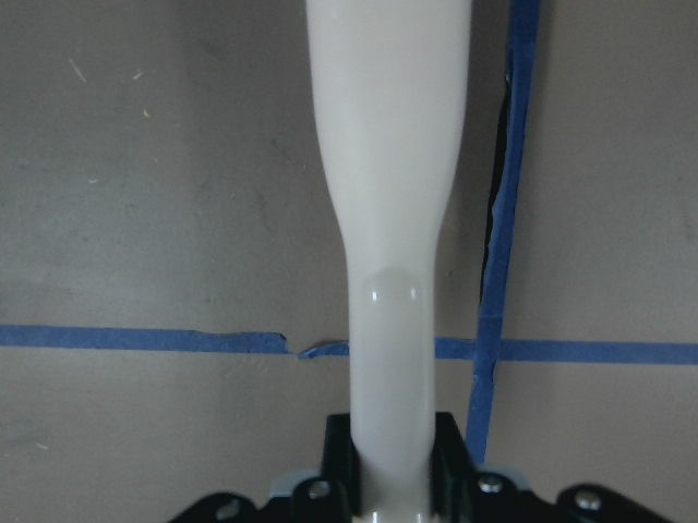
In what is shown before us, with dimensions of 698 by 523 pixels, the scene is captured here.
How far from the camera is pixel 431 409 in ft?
0.436

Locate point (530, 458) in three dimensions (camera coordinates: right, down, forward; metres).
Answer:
(0.081, 0.087, 0.227)

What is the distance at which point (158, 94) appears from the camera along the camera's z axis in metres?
0.181

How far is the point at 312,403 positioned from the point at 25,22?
0.180m

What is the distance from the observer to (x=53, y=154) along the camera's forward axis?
0.620 ft

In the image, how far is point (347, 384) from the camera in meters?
0.217

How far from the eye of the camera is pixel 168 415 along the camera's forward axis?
224mm

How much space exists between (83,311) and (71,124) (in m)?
0.075

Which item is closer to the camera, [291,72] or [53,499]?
[291,72]

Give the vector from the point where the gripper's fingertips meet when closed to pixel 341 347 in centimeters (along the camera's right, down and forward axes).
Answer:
(-1.6, -2.3, 5.1)

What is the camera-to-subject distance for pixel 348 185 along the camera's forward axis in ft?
0.414

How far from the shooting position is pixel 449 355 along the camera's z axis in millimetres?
211

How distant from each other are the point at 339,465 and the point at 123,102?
146 mm

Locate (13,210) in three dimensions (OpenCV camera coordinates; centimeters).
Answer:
(-13.1, -2.0, 19.6)

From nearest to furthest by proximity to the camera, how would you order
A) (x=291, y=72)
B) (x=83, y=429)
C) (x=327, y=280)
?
(x=291, y=72), (x=327, y=280), (x=83, y=429)

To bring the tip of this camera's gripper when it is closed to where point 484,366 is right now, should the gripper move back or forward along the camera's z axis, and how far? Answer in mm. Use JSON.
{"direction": "forward", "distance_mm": 52}

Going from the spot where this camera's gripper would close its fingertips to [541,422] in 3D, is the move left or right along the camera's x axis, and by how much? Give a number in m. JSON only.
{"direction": "right", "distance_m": 0.071}

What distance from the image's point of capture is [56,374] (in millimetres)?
219

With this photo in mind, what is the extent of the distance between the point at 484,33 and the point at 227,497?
157mm

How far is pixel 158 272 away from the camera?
7.99 inches

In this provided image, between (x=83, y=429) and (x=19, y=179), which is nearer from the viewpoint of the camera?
(x=19, y=179)

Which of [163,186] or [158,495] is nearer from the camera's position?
[163,186]

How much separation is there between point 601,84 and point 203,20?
13.9cm

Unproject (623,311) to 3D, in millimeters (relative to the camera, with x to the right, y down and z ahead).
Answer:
(110, 19, 203)

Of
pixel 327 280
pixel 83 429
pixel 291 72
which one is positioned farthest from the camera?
pixel 83 429

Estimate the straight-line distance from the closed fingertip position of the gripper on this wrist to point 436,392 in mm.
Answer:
63

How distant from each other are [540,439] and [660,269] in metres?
0.088
